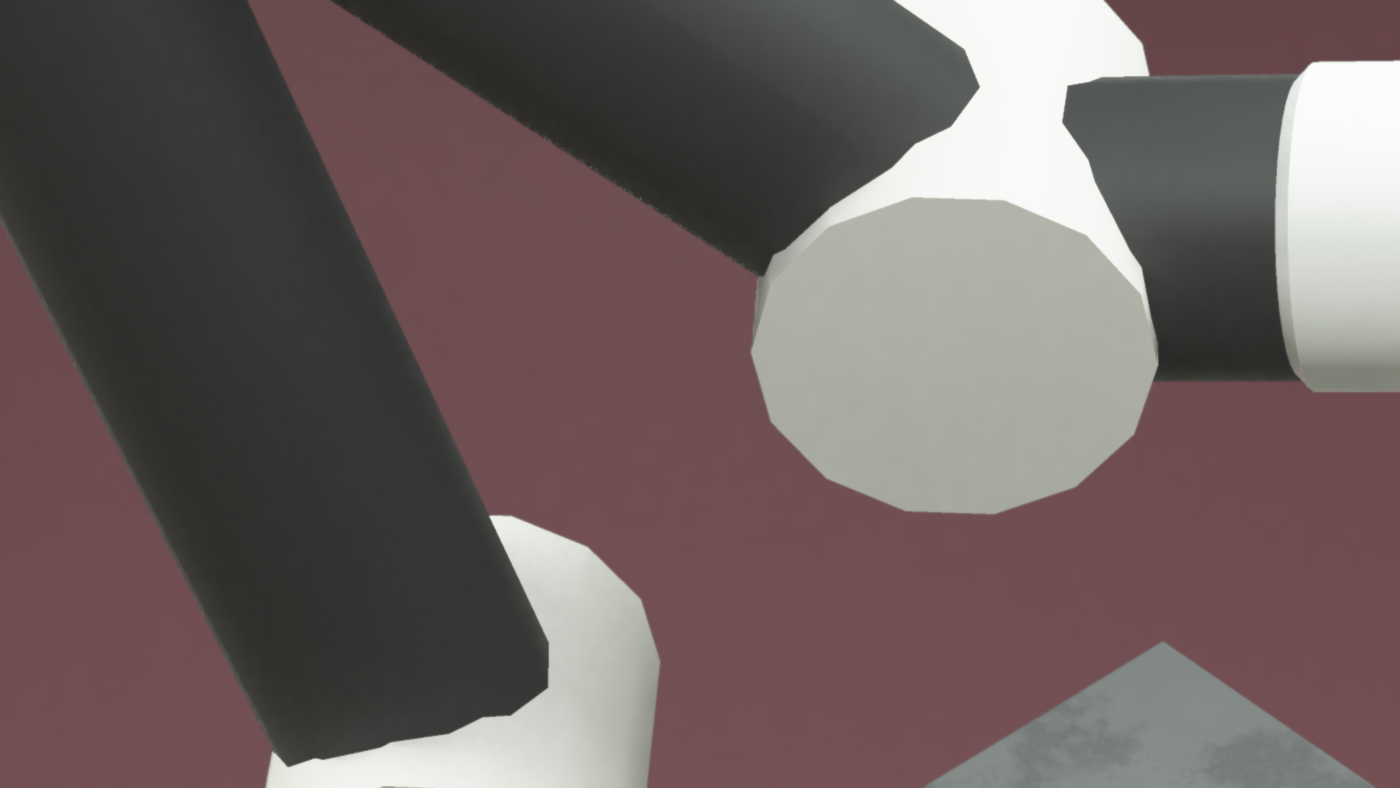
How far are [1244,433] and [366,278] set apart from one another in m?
1.67

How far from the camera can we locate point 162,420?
108.1 cm

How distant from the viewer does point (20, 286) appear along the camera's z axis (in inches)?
111.09

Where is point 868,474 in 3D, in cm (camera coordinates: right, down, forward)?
(3.4, 1.6, 111.9)

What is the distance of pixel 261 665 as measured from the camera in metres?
1.12

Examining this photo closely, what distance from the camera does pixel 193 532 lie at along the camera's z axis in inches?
43.37

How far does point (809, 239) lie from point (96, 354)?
14.0cm

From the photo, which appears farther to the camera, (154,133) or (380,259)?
(380,259)

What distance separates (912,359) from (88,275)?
0.539 feet

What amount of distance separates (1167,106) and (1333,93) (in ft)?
0.11

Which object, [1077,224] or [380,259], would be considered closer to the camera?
[1077,224]

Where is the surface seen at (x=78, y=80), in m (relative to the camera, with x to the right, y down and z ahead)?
(-0.115, -0.058, 1.032)

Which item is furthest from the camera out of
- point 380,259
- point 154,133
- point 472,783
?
point 380,259

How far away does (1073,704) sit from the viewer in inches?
56.32

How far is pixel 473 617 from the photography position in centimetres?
112.5

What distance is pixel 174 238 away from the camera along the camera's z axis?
41.50 inches

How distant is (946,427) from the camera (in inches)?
43.71

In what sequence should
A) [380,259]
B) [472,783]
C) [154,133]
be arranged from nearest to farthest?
[154,133] → [472,783] → [380,259]

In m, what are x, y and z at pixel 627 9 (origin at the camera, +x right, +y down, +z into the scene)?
(-0.014, -0.073, 1.054)

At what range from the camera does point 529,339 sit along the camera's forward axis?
278.8 centimetres

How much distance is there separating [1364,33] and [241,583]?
1.97 meters

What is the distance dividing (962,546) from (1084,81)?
154.8cm
